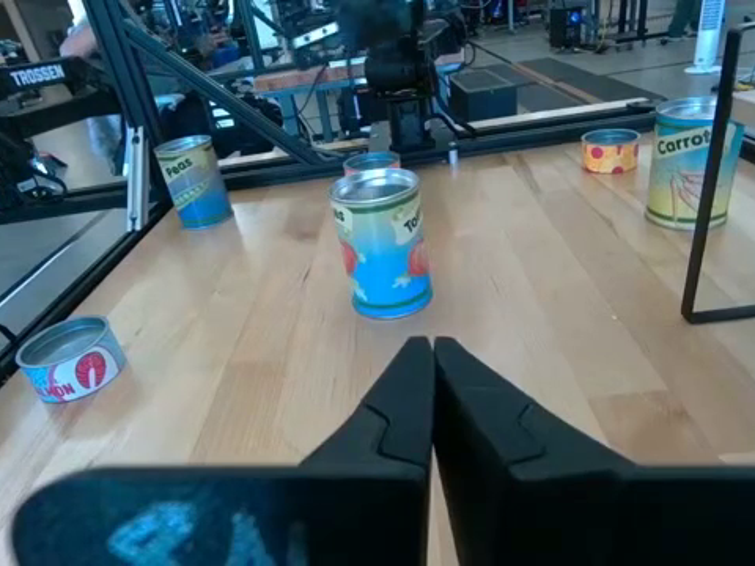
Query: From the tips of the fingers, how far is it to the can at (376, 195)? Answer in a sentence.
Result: The can at (376, 195) lies roughly 27.2 cm from the fingertips.
